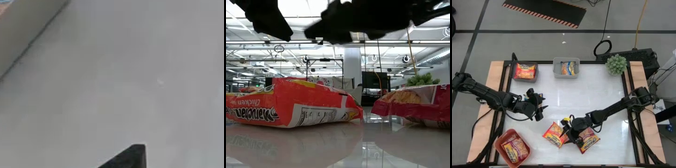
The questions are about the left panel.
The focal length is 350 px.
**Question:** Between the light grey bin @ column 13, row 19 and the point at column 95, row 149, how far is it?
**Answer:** Approx. 148 mm.

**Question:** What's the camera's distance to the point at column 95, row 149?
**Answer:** Approx. 307 mm.

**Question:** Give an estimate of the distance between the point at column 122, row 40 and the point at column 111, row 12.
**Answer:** Approx. 44 mm.

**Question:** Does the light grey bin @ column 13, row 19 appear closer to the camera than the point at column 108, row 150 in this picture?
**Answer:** No.

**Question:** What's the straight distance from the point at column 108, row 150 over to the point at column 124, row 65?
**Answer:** Approx. 91 mm.

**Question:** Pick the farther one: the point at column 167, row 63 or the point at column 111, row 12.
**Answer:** The point at column 111, row 12.

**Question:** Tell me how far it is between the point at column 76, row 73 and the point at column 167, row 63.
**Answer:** Approx. 90 mm.

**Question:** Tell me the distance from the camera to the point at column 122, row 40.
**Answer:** Approx. 371 mm.

